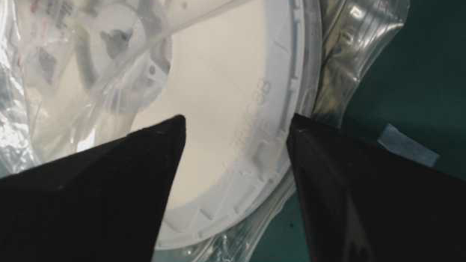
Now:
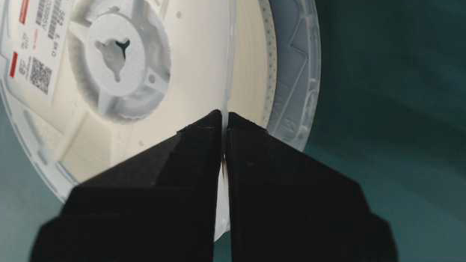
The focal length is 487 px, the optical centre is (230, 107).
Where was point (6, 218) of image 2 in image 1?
out of view
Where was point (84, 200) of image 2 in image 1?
on the gripper
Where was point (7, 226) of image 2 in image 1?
out of view
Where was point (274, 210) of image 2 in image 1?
on the gripper
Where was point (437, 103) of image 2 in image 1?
out of view
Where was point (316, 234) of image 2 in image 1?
on the gripper
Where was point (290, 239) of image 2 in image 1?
on the gripper
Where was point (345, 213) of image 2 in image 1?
on the gripper
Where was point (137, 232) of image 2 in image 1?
on the gripper
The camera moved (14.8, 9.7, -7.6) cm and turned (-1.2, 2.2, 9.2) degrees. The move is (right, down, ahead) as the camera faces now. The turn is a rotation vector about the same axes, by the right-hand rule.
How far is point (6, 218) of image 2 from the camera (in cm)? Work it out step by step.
Match in image 1: out of view, so can't triangulate
Depth by eye ≈ 30.1 cm
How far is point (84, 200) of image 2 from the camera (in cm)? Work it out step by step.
Match in image 1: it moves with the camera, so can't triangulate
Depth by eye ≈ 8.3 cm
